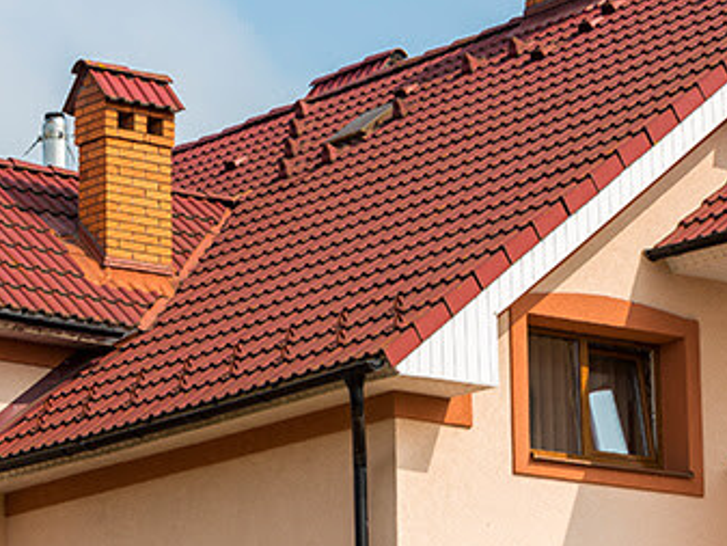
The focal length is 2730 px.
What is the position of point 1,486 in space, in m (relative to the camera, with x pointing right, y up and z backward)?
(-2.80, -1.65, -21.11)

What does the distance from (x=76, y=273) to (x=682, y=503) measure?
18.4 ft

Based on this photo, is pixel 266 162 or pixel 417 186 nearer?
pixel 417 186

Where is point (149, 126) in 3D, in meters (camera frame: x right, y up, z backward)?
(-1.82, 1.25, -23.37)

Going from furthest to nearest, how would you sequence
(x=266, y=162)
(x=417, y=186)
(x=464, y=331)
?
(x=266, y=162) → (x=417, y=186) → (x=464, y=331)

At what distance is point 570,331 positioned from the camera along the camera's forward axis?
64.1 ft

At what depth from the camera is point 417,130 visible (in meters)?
22.9

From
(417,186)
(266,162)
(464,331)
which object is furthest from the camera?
(266,162)

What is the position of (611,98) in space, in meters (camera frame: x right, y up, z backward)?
(1.87, 1.32, -20.66)

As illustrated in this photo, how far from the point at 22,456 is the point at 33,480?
1.97 ft

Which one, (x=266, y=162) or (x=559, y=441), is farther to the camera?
(x=266, y=162)

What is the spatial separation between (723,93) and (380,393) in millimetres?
3620

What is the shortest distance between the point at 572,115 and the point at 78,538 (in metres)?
4.95

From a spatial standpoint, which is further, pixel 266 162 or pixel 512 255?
pixel 266 162

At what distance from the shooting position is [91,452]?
20027 millimetres

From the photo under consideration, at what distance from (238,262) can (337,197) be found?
0.97 metres

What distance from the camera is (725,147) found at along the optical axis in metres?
20.3

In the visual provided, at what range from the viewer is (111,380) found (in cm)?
2091

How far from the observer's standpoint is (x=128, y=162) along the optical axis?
23.1 metres

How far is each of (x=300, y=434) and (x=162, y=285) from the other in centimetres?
385

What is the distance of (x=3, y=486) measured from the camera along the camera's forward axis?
2113cm

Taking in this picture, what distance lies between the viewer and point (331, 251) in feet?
68.6

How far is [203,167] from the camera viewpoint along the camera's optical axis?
2674 cm
